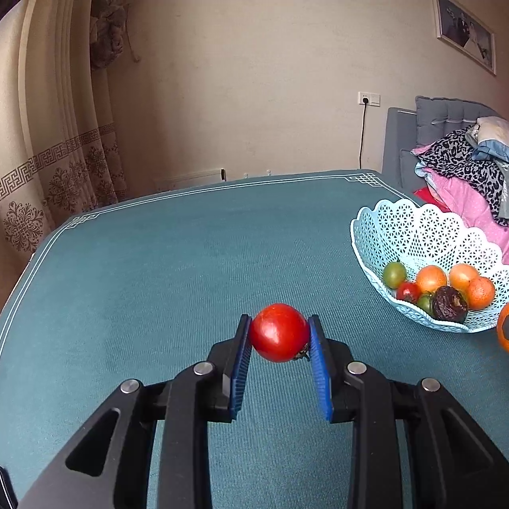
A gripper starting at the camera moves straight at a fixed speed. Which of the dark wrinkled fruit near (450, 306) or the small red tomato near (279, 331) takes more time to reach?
the dark wrinkled fruit
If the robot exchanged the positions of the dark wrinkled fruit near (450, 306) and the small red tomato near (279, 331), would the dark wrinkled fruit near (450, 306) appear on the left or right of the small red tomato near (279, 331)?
left
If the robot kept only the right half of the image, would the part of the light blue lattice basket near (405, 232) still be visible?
yes
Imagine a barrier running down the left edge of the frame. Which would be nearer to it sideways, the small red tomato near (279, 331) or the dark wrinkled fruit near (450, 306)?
the small red tomato
